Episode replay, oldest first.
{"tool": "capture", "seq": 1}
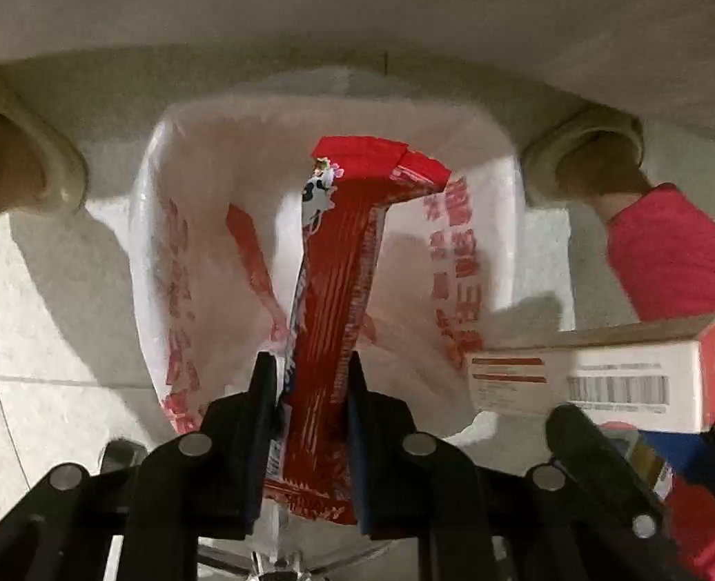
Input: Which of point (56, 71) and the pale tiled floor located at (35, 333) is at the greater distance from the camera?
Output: The pale tiled floor located at (35, 333).
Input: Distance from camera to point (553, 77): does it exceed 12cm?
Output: Yes.
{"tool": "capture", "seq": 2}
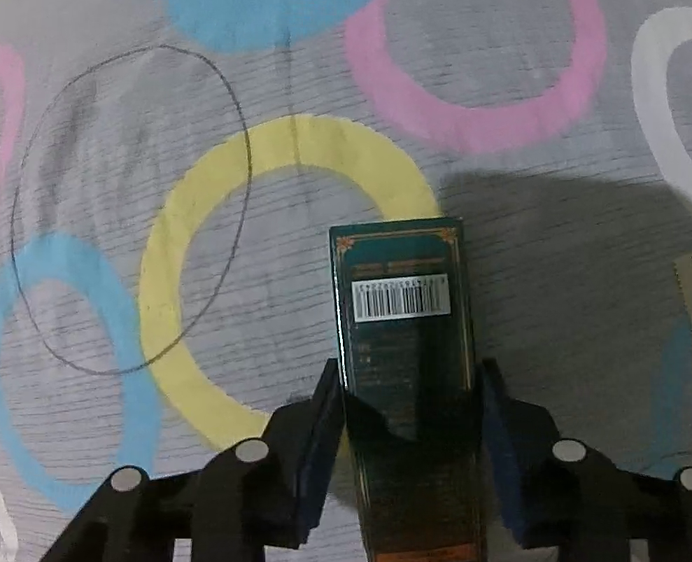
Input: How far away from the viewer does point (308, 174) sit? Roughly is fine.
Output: 12cm.
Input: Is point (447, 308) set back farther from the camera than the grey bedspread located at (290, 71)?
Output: No.
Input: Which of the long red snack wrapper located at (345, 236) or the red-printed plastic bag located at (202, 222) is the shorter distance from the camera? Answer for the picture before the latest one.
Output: The long red snack wrapper.
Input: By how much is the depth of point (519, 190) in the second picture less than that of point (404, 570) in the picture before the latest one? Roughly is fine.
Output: 52cm.
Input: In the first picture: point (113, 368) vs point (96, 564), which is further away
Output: Point (113, 368).
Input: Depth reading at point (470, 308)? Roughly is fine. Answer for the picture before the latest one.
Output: 30cm.
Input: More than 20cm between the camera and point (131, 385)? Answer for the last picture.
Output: No.
